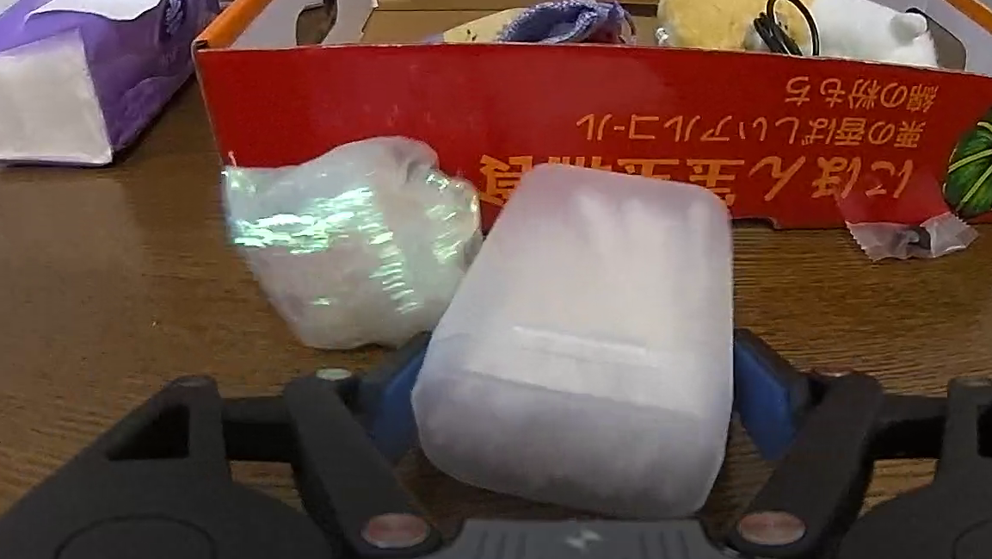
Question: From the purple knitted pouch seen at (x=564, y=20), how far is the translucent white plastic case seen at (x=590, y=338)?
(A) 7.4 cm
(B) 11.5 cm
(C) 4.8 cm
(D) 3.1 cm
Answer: (B)

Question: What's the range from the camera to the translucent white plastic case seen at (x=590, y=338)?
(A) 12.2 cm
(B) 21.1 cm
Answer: (A)

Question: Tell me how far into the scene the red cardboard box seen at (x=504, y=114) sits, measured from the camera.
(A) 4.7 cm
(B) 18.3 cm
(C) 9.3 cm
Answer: (B)

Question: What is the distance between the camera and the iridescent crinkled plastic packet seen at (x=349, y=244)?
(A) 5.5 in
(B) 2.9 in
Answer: (A)

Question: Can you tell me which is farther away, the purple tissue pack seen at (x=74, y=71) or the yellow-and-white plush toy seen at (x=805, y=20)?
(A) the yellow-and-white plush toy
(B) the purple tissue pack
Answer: (A)

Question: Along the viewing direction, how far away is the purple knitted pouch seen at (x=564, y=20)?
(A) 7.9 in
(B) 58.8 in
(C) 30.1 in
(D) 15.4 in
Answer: (A)

